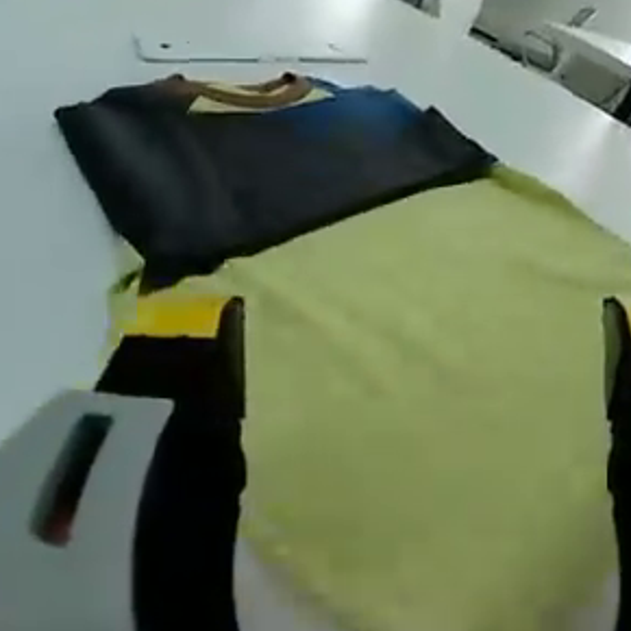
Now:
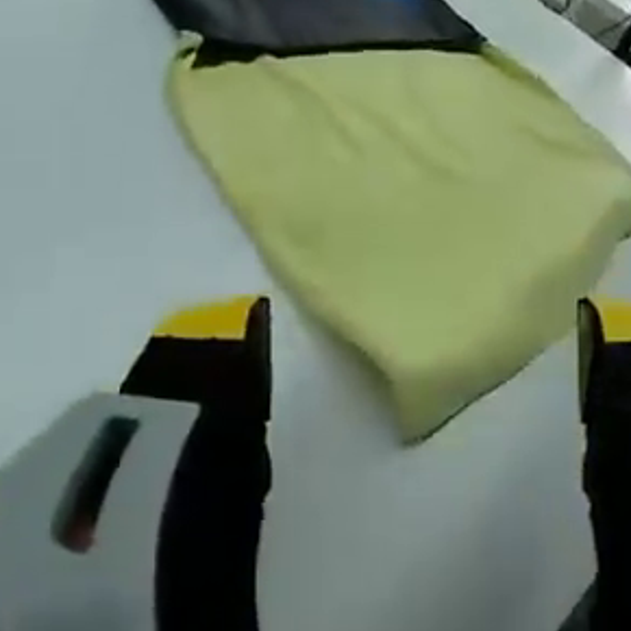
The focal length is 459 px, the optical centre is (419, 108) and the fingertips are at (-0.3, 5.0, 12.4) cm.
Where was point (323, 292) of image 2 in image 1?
[326, 598]
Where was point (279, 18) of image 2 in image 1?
[245, 194]
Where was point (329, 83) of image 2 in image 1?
[312, 279]
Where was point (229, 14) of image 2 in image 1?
[181, 202]
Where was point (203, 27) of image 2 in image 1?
[147, 236]
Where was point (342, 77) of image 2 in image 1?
[328, 263]
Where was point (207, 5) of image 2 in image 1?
[153, 194]
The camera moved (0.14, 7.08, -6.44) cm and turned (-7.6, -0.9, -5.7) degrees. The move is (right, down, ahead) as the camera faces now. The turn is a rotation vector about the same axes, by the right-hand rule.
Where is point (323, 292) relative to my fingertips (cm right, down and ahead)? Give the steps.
Match in image 1: (326, 598)
Lens distortion: too large to triangulate
Depth ~ 16.7 cm
Right of the camera ~ -3.8 cm
Down from the camera ~ 7.2 cm
From the fingertips = (right, down, depth) - fingertips = (-3.8, 7.2, 16.7) - (-0.3, 5.0, 12.4) = (-3.5, 2.2, 4.3) cm
Between the fingers? no
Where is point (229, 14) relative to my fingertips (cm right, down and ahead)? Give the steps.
Match in image 1: (181, 202)
Lens distortion: too large to triangulate
Depth ~ 29.4 cm
Right of the camera ~ -13.2 cm
Down from the camera ~ -6.5 cm
From the fingertips = (right, down, depth) - fingertips = (-13.2, -6.5, 29.4) - (-0.3, 5.0, 12.4) = (-12.9, -11.5, 17.0) cm
Between the fingers? no
